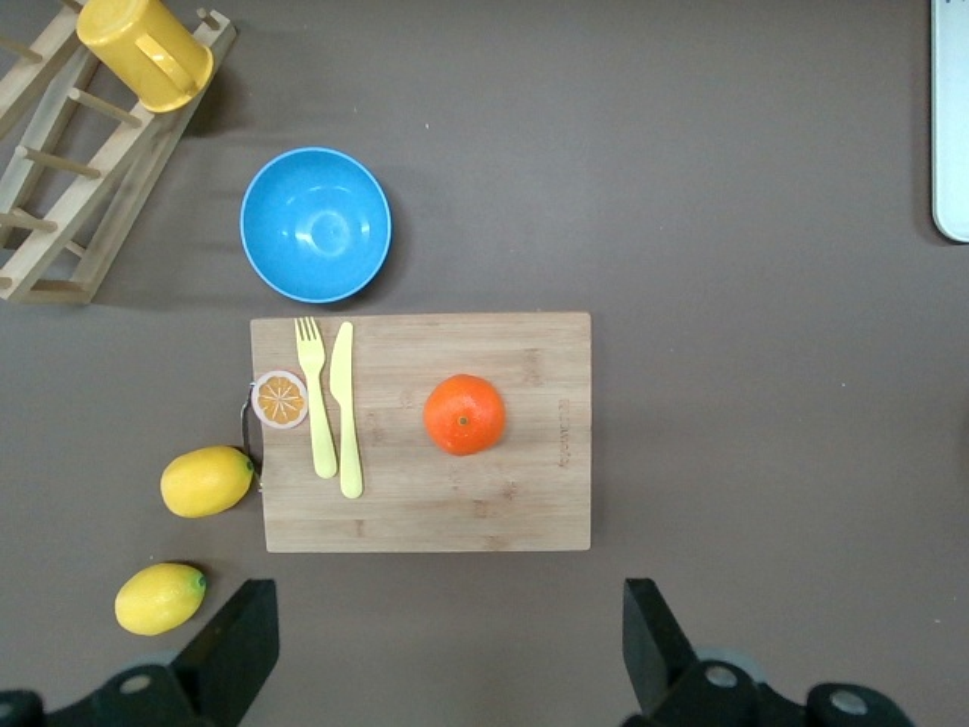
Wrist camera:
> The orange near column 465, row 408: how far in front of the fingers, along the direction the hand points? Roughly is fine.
It's 35 centimetres.
